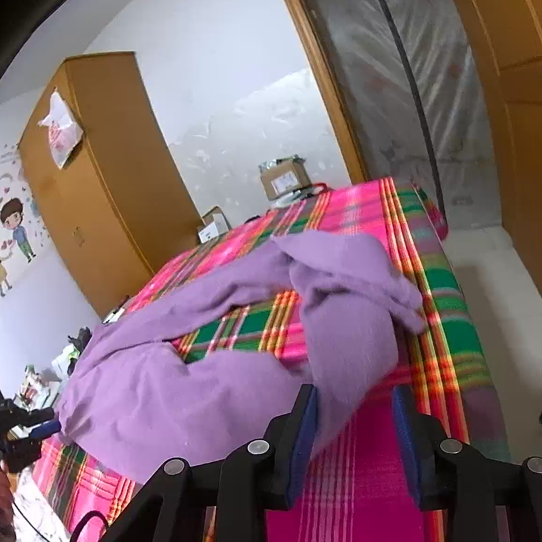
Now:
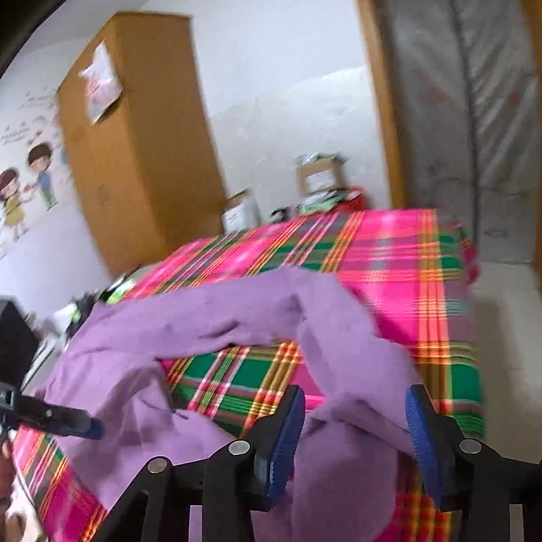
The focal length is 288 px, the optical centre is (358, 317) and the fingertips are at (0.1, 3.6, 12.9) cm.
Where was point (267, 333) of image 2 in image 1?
[264, 287]
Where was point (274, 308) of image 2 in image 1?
[266, 265]
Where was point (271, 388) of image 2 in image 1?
[275, 326]
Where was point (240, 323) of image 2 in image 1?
[238, 286]
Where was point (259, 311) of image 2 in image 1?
[253, 271]
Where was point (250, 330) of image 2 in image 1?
[247, 289]
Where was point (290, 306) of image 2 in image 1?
[281, 260]
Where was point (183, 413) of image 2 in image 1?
[197, 362]
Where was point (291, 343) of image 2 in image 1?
[286, 291]
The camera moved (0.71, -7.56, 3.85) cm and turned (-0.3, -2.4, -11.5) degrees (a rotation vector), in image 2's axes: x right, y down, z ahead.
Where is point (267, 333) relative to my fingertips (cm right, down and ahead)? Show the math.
Match in image 1: (264, 287)
Lens distortion: small
With the camera's turn undone = (264, 287) rotated by (0.3, 2.4, 11.5) degrees = (285, 269)
Shift in y = 269 - 333 = -64 px
Pixels from centre = 269 - 317 = -48 px
Depth = (focal length * move down - pixels from centre * move ahead) / shift = (288 * (-7.56) - (-48) * 3.85) / (-64) = (-2177.28 - (-184.8)) / (-64) = -1992.48 / (-64) = 31.1 cm
Right of the camera: about -10.1 cm
Down from the camera: about 1.8 cm
Offset = (right, down, depth) - fingertips = (-10.1, 1.8, 31.1) - (0.1, 3.6, 12.9) = (-10.2, -1.8, 18.2) cm
Between the fingers? no
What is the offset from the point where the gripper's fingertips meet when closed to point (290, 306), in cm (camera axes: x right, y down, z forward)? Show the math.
Match in image 1: (281, 260)
Lens distortion: small
With the camera's turn undone = (281, 260) rotated by (0.3, 2.4, 11.5) degrees = (307, 246)
Shift in y = 246 - 306 = -60 px
Pixels from centre = 246 - 317 = -71 px
Depth = (focal length * move down - pixels from centre * move ahead) / shift = (288 * (-7.56) - (-71) * 3.85) / (-60) = (-2177.28 - (-273.35)) / (-60) = -1903.93 / (-60) = 31.7 cm
Right of the camera = (x - centre x) * depth / focal length = (290 - 358) * 31.7 / 288 = -7.5 cm
Down from the camera = (y - centre y) * depth / focal length = (306 - 317) * 31.7 / 288 = -1.2 cm
Offset = (right, down, depth) - fingertips = (-7.5, -1.2, 31.7) - (0.1, 3.6, 12.9) = (-7.6, -4.8, 18.8) cm
Between the fingers? no
